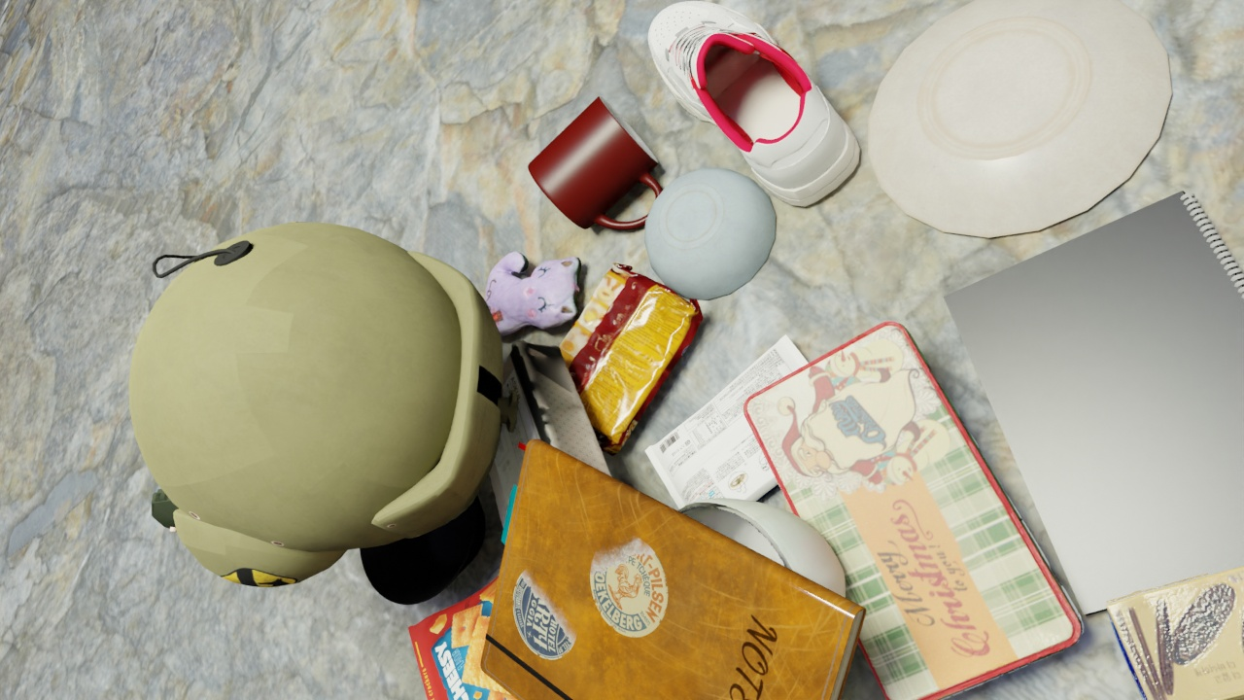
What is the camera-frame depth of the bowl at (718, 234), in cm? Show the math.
Edge pixels: (644, 234), (776, 234)
Physical span across the view ≈ 10.0 cm
Span in the image = 776 - 644 = 132 px
Focal length ≈ 890 px
Distance from the camera = focal length · physical span / span in the image = 890 · 10.0 / 132 = 67.4 cm
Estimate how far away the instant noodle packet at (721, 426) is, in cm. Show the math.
Edge pixels: (661, 480), (808, 361)
Physical span across the view ≈ 13.1 cm
Span in the image = √((808 - 661)² + (480 - 361)²) = 189 px
Distance from the camera = focal length · physical span / span in the image = 890 · 13.1 / 189 = 61.7 cm
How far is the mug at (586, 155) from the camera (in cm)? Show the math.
Edge pixels: (555, 137), (643, 226)
Physical span across the view ≈ 10.4 cm
Span in the image = √((643 - 555)² + (226 - 137)²) = 125 px
Distance from the camera = focal length · physical span / span in the image = 890 · 10.4 / 125 = 74.0 cm
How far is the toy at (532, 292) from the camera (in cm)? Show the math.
Edge pixels: (485, 291), (579, 291)
Physical span across the view ≈ 8.0 cm
Span in the image = 579 - 485 = 94 px
Distance from the camera = focal length · physical span / span in the image = 890 · 8.0 / 94 = 75.7 cm
